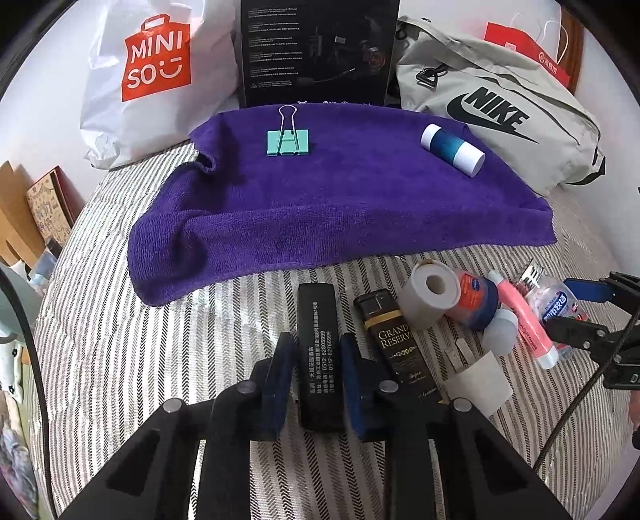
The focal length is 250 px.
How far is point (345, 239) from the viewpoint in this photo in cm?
14.0

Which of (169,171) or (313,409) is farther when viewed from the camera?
(169,171)

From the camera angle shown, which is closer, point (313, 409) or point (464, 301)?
point (313, 409)

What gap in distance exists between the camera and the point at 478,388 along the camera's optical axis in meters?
0.088

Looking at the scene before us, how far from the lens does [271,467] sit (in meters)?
0.089

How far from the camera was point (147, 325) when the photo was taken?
126 mm

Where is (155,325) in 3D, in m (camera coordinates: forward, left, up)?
(0.126, 0.099, -0.029)

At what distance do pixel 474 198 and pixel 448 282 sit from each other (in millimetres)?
148

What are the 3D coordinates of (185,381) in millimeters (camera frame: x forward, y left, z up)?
(110, 70, -56)

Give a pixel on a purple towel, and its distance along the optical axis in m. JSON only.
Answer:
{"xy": [340, 209], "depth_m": 0.130}

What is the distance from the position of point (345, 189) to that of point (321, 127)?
0.409 feet

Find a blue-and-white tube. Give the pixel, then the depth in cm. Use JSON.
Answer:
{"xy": [452, 149], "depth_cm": 21.6}

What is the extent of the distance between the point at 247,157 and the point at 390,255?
168 millimetres

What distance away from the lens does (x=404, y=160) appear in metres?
0.228

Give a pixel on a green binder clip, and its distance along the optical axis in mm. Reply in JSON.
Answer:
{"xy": [288, 140], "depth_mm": 215}

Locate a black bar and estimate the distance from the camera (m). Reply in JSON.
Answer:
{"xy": [318, 360], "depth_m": 0.110}

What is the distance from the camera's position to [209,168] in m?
0.158

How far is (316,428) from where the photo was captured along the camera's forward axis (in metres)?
0.096

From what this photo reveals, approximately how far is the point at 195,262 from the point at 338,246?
0.086 m

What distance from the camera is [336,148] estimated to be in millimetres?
232

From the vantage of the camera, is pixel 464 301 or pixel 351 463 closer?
pixel 351 463
